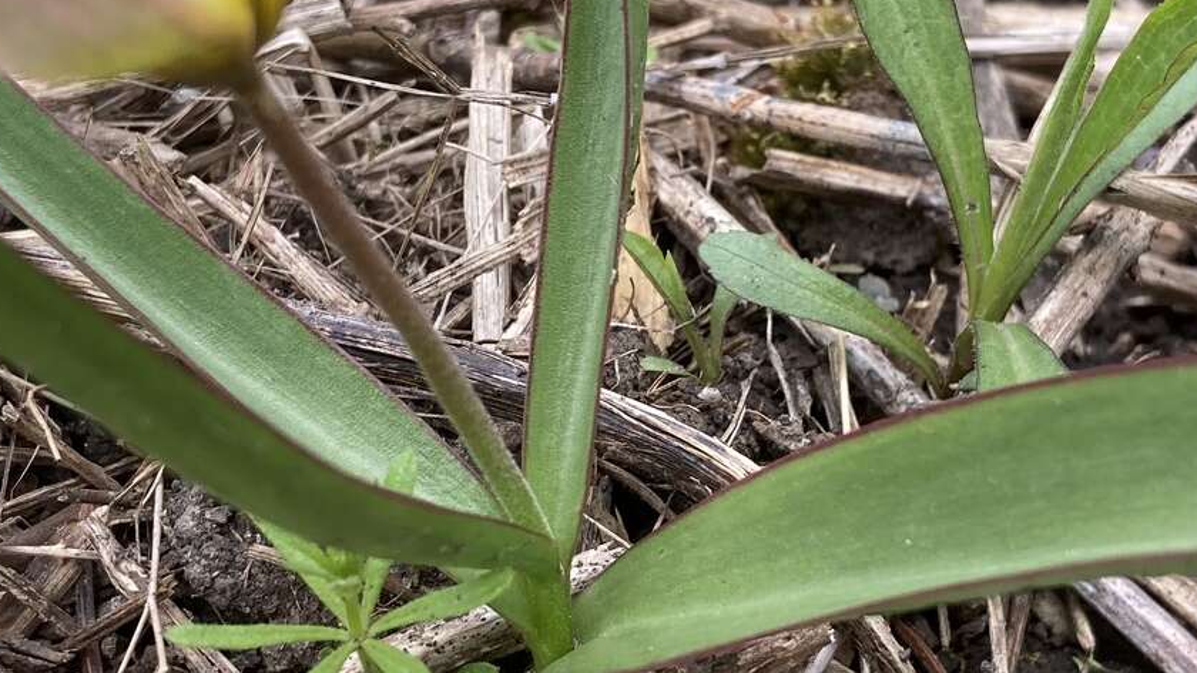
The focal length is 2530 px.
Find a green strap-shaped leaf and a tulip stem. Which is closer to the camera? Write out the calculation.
Green strap-shaped leaf: at (184, 285), depth ~ 17.9 cm
Tulip stem: at (391, 294), depth ~ 15.6 cm
Depths: 15.6 < 17.9
Closer: tulip stem
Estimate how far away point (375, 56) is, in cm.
24.3
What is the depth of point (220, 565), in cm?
19.7
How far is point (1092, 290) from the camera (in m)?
0.226
